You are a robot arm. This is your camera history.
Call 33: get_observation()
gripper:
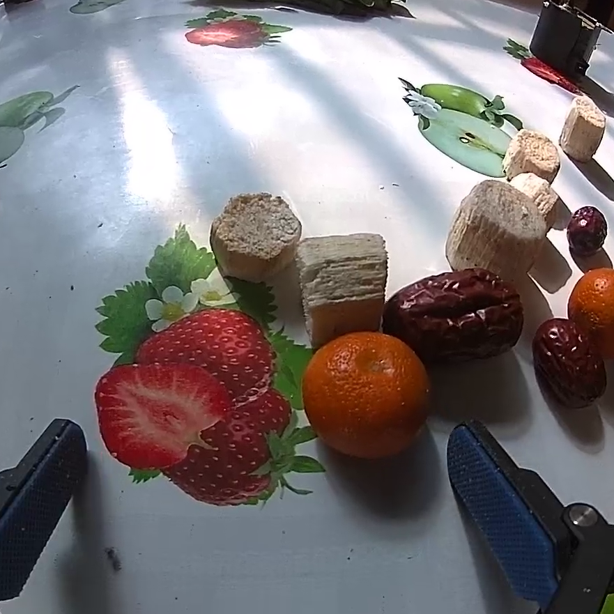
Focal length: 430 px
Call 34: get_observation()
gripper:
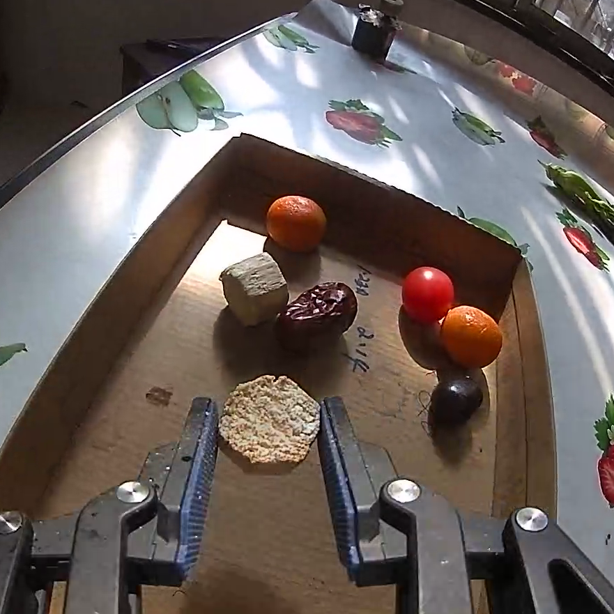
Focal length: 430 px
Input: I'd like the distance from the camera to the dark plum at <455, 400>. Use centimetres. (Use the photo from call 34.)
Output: 18.1
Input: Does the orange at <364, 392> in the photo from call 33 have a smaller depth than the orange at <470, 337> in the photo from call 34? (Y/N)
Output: Y
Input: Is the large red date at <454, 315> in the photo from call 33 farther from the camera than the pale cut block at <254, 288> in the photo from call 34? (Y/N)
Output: N
